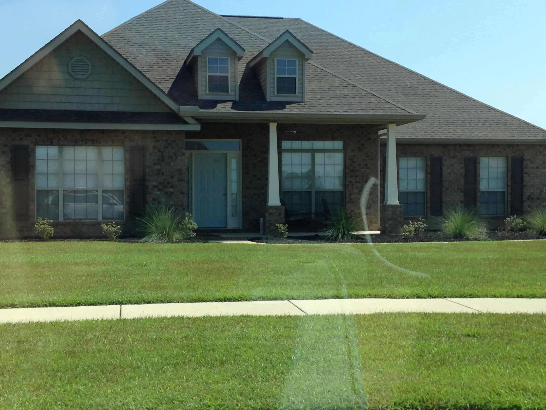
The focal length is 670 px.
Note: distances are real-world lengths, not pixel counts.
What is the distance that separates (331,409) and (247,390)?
26.6 inches

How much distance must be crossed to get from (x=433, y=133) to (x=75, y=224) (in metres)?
11.6

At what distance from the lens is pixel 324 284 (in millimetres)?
10266

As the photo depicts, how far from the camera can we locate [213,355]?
6.18m

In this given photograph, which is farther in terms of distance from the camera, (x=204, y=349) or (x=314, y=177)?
(x=314, y=177)

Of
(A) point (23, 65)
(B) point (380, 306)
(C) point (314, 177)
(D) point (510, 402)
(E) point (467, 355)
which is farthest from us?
(C) point (314, 177)

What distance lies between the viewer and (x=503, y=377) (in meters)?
5.57

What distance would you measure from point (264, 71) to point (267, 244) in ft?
18.8

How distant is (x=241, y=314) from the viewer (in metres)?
8.11

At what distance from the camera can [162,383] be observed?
542 cm

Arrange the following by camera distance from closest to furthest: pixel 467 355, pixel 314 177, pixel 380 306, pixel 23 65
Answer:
pixel 467 355, pixel 380 306, pixel 23 65, pixel 314 177

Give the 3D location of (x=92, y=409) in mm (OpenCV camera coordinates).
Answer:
(-1316, 1488, 4906)

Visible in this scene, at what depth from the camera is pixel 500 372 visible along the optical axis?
5703mm

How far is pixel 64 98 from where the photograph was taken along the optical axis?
1795cm

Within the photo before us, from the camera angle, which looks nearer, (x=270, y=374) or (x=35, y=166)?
(x=270, y=374)

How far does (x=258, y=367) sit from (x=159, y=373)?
85 cm

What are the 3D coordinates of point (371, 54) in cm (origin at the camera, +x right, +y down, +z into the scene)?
(378, -579, 2595)

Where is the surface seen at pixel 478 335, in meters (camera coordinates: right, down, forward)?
(2.14, 1.35, 7.01)

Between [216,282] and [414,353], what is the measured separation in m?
4.58

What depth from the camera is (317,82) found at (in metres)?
20.4

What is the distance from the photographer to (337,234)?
17.9 meters

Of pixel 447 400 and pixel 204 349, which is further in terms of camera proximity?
pixel 204 349

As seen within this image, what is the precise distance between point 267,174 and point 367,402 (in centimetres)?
1501
